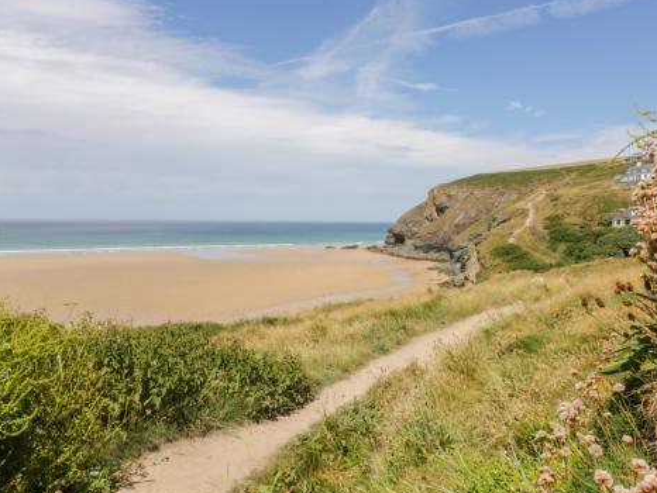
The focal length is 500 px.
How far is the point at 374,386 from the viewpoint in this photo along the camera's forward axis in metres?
12.1

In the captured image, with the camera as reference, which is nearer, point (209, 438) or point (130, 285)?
point (209, 438)

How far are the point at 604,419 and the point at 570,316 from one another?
722cm

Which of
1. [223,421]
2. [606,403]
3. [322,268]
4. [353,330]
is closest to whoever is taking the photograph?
[606,403]

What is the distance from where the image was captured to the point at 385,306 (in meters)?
27.5

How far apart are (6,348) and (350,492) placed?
15.2ft

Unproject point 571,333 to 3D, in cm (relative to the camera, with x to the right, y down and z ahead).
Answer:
(438, 156, 872)

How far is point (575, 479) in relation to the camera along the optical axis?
11.1 ft

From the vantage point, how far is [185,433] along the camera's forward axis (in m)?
9.16

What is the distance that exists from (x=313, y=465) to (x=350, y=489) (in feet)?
4.11

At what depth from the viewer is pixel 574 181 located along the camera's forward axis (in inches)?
2603

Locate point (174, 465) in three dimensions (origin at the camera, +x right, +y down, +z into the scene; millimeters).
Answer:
(-2359, 3407, 8247)

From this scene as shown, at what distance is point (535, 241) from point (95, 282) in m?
39.4

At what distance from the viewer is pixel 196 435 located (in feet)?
30.3

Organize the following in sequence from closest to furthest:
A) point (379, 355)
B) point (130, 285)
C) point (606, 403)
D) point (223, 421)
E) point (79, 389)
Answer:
point (606, 403) → point (79, 389) → point (223, 421) → point (379, 355) → point (130, 285)

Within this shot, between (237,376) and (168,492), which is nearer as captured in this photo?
(168,492)

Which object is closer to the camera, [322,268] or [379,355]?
[379,355]

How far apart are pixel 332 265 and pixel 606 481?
66.6m

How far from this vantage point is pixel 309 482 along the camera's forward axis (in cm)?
722

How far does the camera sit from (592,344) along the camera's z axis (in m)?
6.88

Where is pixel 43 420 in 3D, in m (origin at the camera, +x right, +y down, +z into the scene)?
(-3.66, 2.25, 7.02)

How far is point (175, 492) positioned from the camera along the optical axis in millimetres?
7421

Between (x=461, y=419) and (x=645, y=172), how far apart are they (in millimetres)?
4083
